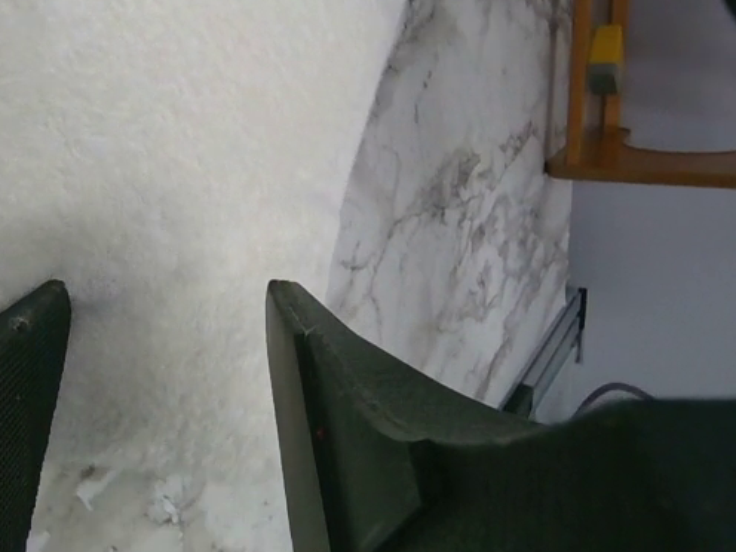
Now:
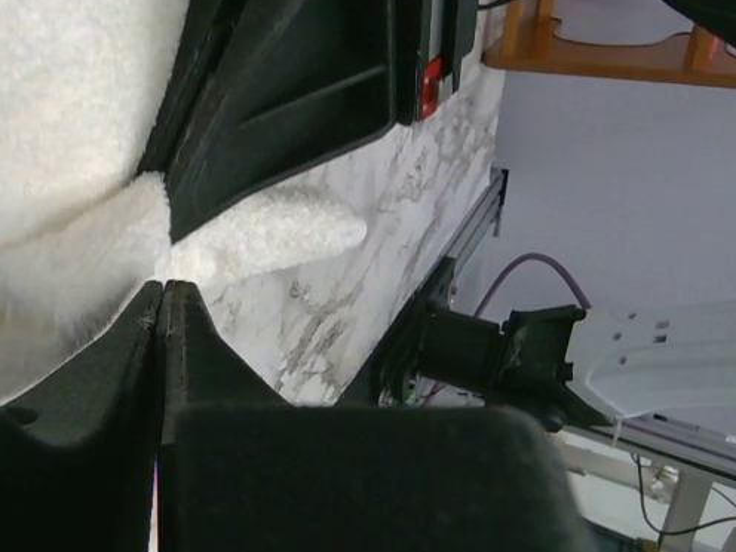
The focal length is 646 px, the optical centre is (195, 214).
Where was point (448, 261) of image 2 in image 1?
[525, 390]
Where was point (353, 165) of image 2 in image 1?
[405, 277]
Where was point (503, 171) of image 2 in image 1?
[581, 290]
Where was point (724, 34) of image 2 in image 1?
moved
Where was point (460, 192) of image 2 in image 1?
[533, 312]
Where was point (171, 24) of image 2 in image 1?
moved
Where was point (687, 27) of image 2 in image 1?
out of view
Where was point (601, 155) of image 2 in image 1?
[692, 271]
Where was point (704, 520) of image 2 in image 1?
out of view
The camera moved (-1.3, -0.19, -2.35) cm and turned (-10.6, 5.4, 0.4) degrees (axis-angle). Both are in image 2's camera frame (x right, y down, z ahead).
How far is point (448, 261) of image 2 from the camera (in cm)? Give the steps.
Same point in image 1: (525, 390)
Lens distortion: small
With the camera's turn undone = (525, 390) rotated by (10.6, -5.4, -0.4) degrees = (443, 260)
Parallax in x = 443 - 448 = -5 px, too small to triangulate
Depth by eye: about 61.4 cm
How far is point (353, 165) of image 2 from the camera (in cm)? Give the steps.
Same point in image 1: (405, 277)
Lens distortion: small
With the camera's turn undone = (405, 277) rotated by (10.6, -5.4, -0.4) degrees = (339, 156)
Parallax in x = 339 - 353 = -14 px
Pixels from centre = 339 - 195 = 144 px
Depth = (focal length * move right - pixels from centre * move ahead) / parallax = (646 * (-1.3) - 144 * (-2.35)) / (-14) = (-839.8 - (-338.4)) / (-14) = -501.4 / (-14) = 35.8 cm
